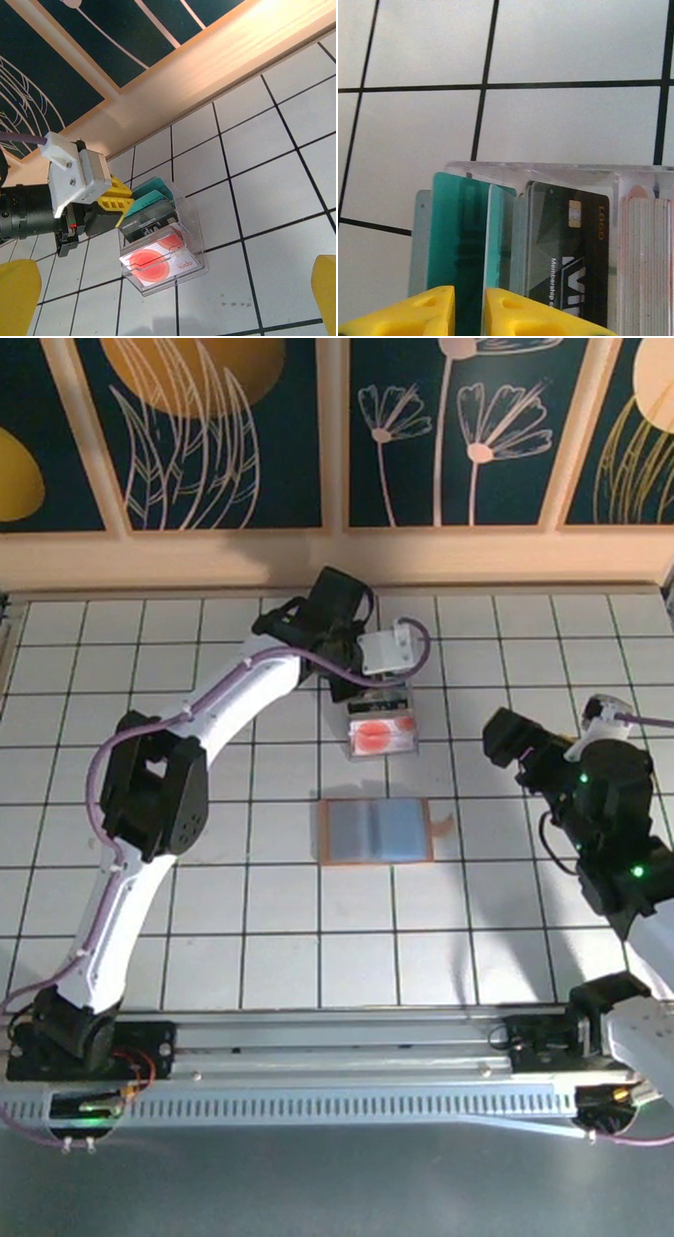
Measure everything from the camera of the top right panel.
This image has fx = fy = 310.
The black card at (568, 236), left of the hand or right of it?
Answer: right
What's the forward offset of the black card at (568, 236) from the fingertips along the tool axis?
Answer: about 28 millimetres
